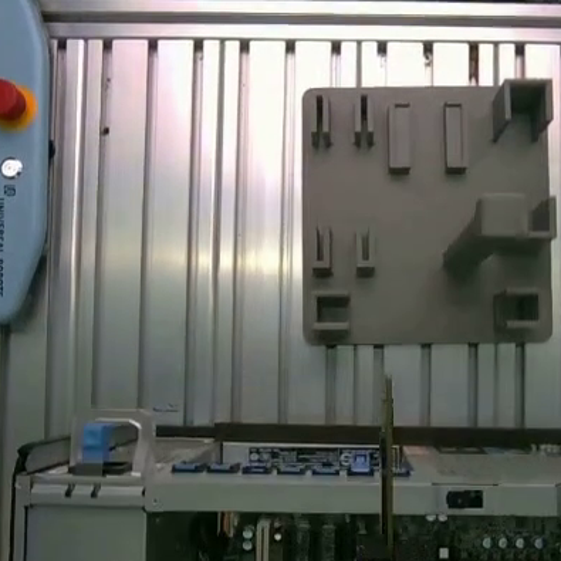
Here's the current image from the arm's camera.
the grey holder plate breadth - 20.1 cm
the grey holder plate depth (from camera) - 47.1 cm
